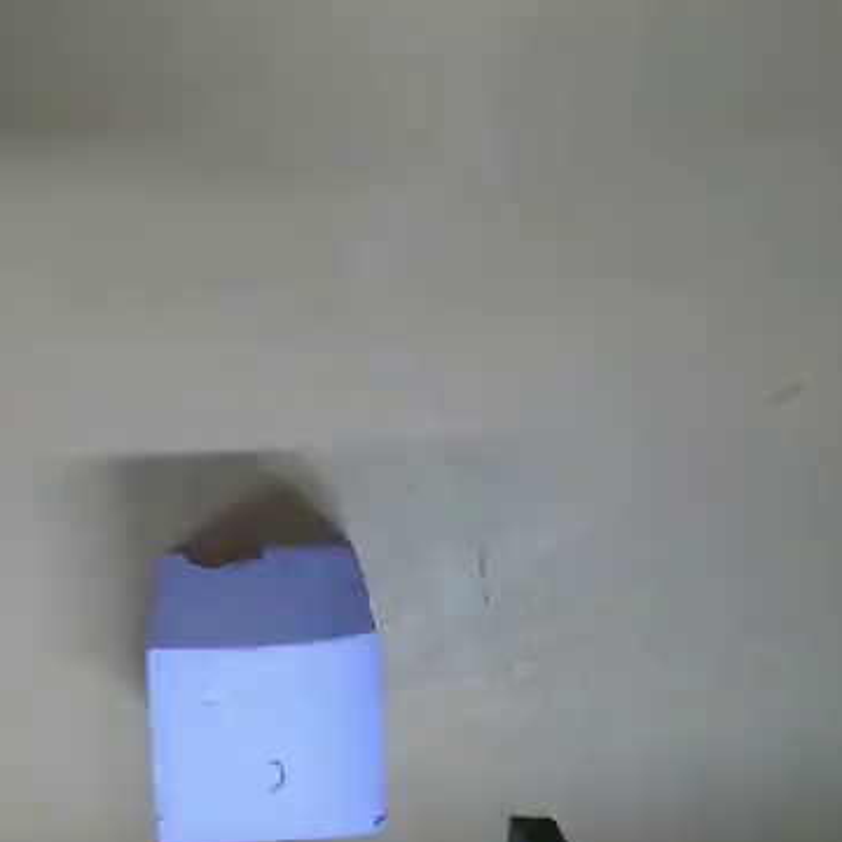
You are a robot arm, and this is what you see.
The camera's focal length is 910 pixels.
width check, the purple block vs 7 centimeters: is it wider
True or false? Answer: false
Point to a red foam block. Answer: This image doesn't seem to have a red foam block in it.
